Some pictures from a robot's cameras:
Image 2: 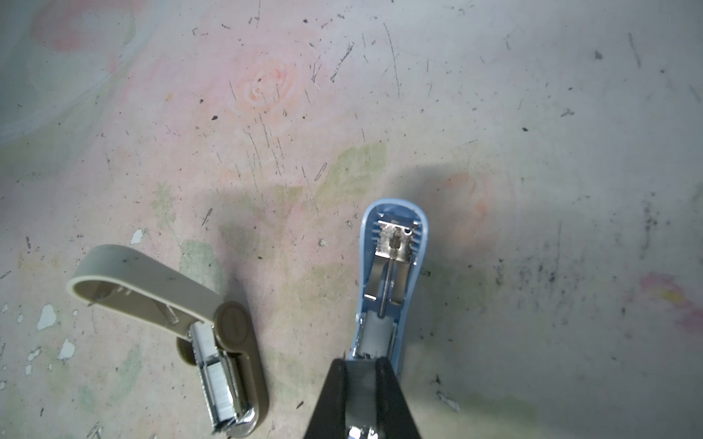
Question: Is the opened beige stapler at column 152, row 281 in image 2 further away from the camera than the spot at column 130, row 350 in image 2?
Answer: no

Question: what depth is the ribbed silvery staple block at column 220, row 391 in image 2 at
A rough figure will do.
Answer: around 131 mm

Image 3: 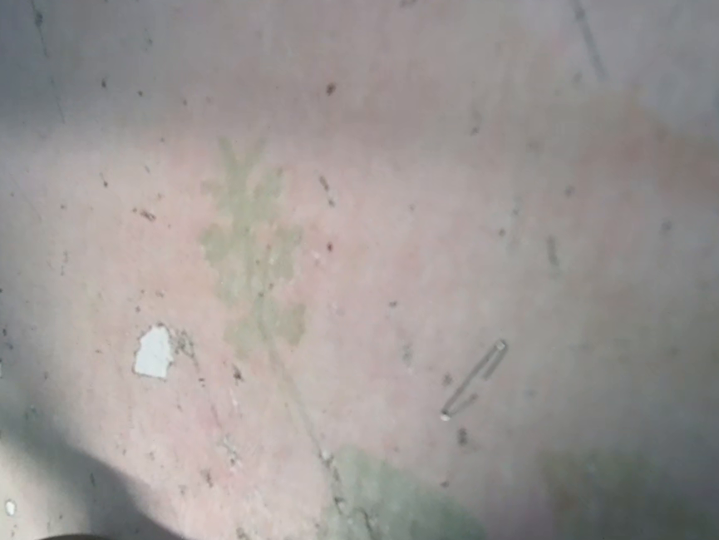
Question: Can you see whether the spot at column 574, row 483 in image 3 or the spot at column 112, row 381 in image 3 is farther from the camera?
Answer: the spot at column 112, row 381 in image 3

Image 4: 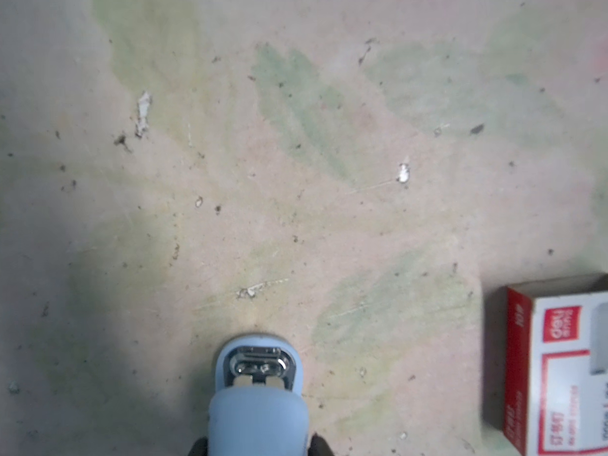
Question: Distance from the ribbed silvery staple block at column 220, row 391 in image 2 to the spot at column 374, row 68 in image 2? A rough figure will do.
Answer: around 196 mm

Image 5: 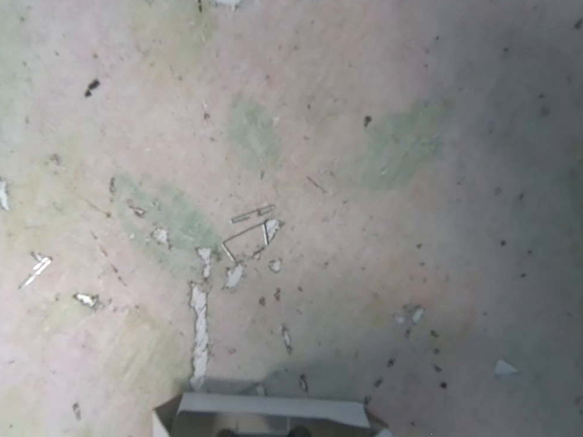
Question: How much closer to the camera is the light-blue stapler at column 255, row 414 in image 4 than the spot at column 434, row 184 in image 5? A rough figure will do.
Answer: 35 mm

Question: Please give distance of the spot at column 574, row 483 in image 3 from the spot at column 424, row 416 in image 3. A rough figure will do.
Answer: around 20 mm

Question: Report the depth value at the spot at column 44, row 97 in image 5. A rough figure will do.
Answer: around 102 mm

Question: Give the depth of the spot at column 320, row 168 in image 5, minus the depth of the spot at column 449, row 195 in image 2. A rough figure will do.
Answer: -23 mm

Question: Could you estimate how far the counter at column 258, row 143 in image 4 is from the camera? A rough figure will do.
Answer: around 99 mm

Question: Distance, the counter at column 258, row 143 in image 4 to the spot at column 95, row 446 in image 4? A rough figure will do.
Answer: around 115 mm

